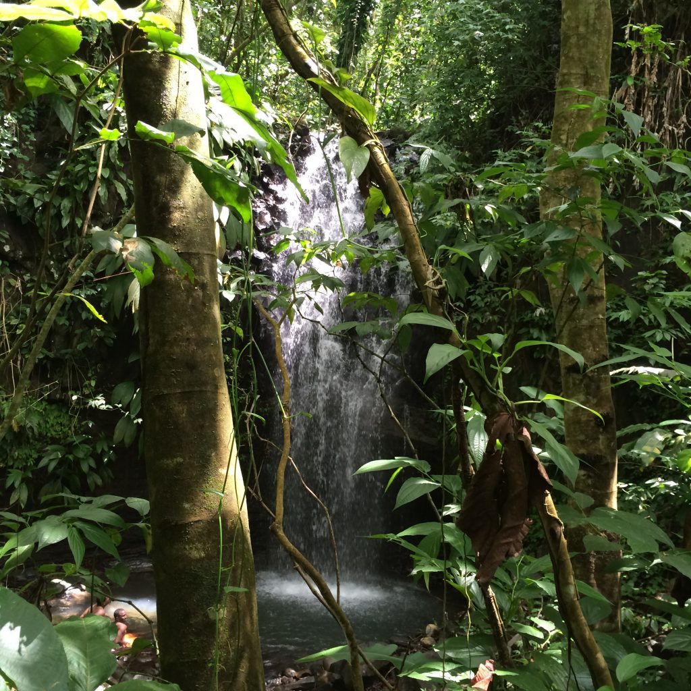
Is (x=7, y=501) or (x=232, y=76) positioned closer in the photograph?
(x=232, y=76)

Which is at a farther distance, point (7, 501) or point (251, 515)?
point (251, 515)

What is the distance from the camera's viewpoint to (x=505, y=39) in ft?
22.1

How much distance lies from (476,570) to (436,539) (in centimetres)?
11

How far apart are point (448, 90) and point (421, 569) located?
275 inches

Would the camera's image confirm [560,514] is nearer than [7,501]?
Yes

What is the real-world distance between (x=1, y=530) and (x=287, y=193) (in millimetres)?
5422

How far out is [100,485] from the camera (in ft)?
20.6

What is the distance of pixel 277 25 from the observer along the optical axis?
1115 mm

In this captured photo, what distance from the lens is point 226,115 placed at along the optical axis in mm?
837

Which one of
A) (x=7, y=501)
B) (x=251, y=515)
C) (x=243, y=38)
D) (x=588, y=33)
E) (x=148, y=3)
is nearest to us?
(x=148, y=3)

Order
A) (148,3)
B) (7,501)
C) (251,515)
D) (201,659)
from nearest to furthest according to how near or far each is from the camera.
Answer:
(148,3) < (201,659) < (7,501) < (251,515)

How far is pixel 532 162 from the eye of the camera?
5824 millimetres

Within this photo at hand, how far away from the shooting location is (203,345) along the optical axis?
1078mm

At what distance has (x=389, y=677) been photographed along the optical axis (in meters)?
3.51

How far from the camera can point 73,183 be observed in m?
6.18

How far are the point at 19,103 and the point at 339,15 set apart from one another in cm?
802

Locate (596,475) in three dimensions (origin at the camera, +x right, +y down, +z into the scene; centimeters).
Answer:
(54, 28, 132)

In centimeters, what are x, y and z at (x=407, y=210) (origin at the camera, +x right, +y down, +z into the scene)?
(11, -23, 104)

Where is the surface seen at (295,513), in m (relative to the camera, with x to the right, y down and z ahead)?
(-0.57, 1.92, 7.05)

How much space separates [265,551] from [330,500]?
936mm

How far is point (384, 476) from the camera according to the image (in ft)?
23.3

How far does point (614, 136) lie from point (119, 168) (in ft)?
18.5
